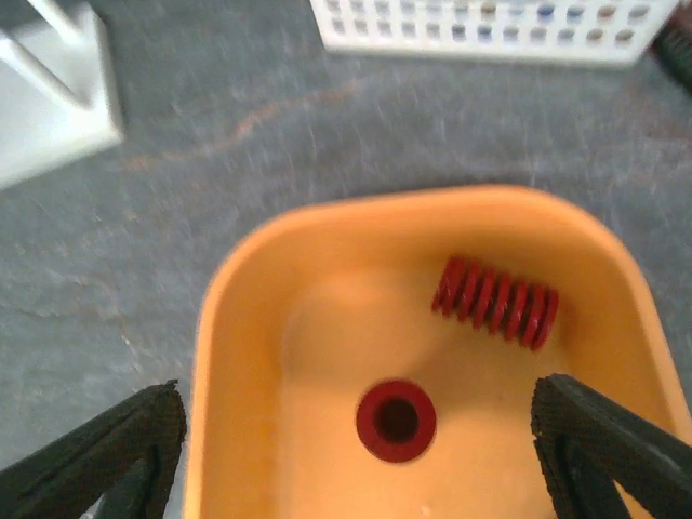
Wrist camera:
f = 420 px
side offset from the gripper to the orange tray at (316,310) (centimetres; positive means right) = -1.7
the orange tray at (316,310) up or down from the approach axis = down
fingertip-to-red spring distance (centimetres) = 11.5
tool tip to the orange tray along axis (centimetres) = 11.0
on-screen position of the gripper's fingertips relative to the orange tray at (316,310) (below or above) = below
